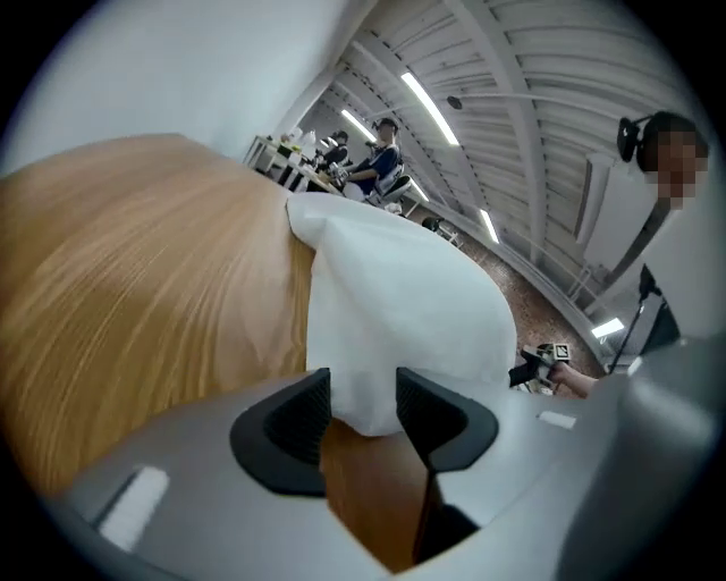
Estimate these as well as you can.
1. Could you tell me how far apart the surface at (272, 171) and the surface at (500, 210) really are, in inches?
~215.0 in
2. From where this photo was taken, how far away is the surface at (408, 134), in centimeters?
Approximately 336.3 cm.
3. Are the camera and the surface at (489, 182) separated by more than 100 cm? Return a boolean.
true
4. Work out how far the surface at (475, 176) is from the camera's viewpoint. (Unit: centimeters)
Close to 296.8 cm.
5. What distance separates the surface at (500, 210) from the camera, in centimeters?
Roughly 320.8 cm.
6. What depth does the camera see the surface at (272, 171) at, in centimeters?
The surface at (272, 171) sits about 331.4 cm away.
